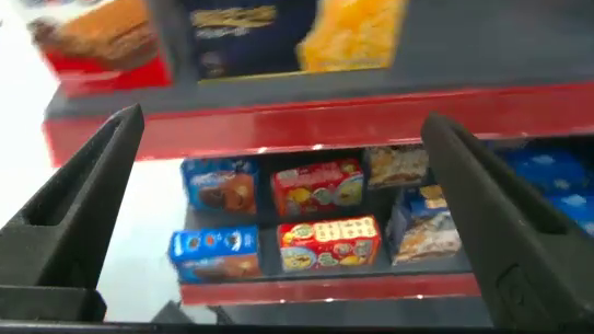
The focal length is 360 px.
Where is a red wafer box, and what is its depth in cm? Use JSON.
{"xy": [321, 244], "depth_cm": 56.9}
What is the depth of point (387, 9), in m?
0.247
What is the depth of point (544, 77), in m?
0.277
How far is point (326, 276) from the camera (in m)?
0.601
